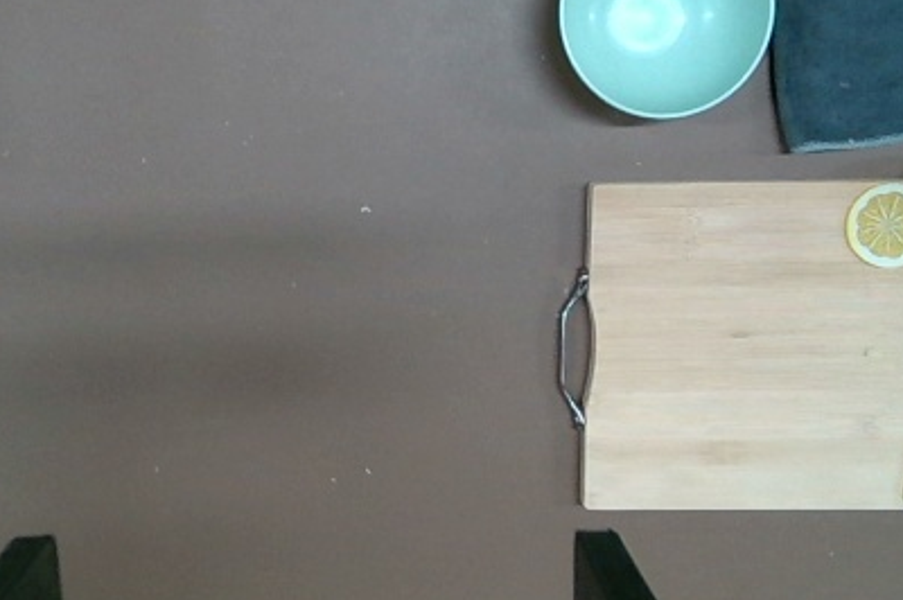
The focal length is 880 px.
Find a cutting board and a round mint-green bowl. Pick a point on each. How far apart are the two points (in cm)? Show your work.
Cutting board: at (761, 359), depth ≈ 61.1 cm
Round mint-green bowl: at (667, 5), depth ≈ 57.7 cm
Offset across the image ≈ 25.3 cm
Depth offset = 61.1 - 57.7 = 3.4 cm
Straight-line distance = √(offset across the image² + depth offset²) = √(25.3² + 3.4²) = 25.5 cm
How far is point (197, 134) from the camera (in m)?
0.609
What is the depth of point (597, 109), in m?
0.600
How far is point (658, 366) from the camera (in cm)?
61.4
